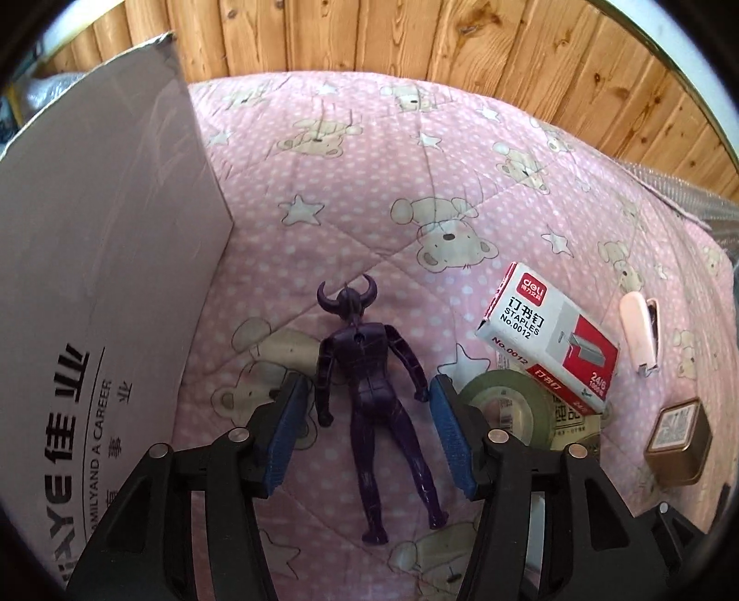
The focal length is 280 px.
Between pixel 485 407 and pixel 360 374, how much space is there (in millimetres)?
55

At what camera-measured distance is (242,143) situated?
0.626 ft

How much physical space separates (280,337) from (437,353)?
75 mm

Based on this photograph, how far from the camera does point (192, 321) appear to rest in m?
0.120

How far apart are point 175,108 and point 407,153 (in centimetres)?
16.7

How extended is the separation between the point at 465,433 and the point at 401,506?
55 millimetres

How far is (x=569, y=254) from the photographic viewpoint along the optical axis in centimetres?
16.7

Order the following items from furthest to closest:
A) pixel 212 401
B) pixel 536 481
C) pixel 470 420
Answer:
1. pixel 212 401
2. pixel 470 420
3. pixel 536 481

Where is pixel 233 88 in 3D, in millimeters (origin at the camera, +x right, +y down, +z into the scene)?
(-158, -262, 241)

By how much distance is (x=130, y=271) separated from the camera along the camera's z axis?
69 mm

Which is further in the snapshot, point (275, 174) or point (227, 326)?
point (275, 174)

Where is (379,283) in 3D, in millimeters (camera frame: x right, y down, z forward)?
(7, -12, 144)

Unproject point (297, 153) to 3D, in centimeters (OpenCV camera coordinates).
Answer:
(-5.0, -11.3, 18.5)

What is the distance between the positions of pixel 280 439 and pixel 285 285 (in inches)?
3.20

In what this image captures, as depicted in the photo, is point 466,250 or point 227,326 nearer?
point 227,326

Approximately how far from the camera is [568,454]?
0.060 metres

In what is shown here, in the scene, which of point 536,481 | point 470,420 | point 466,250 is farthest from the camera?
point 466,250

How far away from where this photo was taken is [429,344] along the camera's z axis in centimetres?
13.3

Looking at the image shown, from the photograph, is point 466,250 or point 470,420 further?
point 466,250

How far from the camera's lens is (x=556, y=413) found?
9.7 centimetres

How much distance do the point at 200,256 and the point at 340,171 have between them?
0.109 meters

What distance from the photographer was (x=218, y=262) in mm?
141

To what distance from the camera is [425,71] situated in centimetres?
25.8
